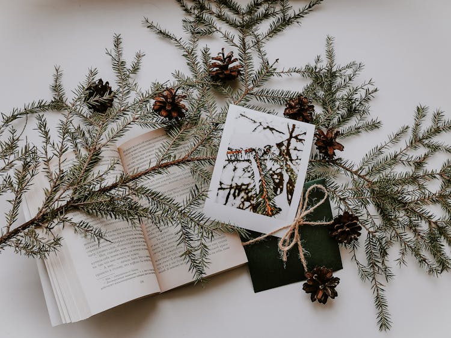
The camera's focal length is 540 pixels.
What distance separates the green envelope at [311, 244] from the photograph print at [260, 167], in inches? 4.8
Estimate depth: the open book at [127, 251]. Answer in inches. 25.6
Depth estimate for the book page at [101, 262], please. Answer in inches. 25.0
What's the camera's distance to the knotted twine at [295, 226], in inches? 27.1
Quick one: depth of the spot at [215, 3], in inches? 29.4
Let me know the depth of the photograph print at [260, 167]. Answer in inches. 26.7
